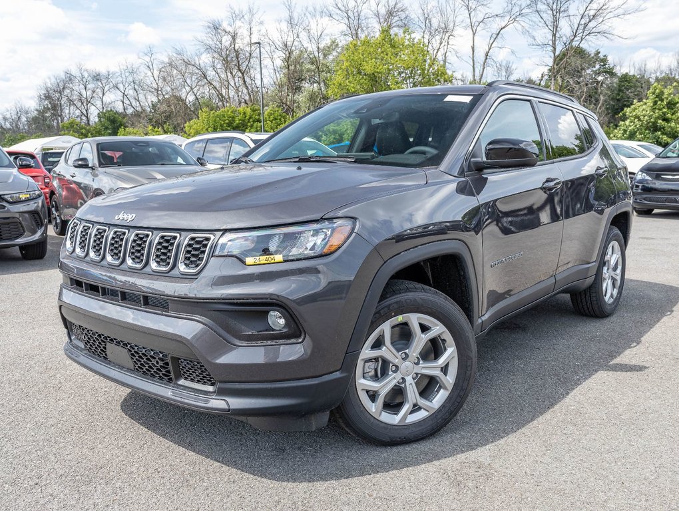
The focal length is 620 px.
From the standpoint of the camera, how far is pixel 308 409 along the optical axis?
8.20 ft

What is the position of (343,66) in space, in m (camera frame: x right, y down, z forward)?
(0.20, -8.57, 28.27)

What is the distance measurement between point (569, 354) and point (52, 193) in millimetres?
9953

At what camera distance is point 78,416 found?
10.8ft

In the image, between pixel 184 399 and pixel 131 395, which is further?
pixel 131 395

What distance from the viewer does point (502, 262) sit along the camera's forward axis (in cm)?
342

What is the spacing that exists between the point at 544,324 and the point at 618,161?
153cm

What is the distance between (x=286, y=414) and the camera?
249cm

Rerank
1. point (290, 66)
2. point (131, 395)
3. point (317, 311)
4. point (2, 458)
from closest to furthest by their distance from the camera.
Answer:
point (317, 311) < point (2, 458) < point (131, 395) < point (290, 66)

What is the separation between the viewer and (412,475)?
8.72 feet

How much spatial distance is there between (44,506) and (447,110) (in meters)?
2.79

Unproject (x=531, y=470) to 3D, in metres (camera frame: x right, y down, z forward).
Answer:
(0.83, 0.93, 2.69)

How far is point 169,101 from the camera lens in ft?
187

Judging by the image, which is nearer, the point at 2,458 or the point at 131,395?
the point at 2,458

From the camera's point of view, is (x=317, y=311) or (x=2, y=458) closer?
(x=317, y=311)

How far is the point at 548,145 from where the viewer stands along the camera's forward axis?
4.14m

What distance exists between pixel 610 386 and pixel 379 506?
1.88 m

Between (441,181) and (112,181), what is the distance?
658 centimetres

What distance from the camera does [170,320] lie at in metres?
2.49

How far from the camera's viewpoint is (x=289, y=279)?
2.40 metres

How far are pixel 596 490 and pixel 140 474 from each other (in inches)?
75.4

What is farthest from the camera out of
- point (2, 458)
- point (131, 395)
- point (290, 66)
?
point (290, 66)

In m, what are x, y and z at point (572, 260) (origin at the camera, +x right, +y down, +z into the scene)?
(1.60, 0.03, 4.29)
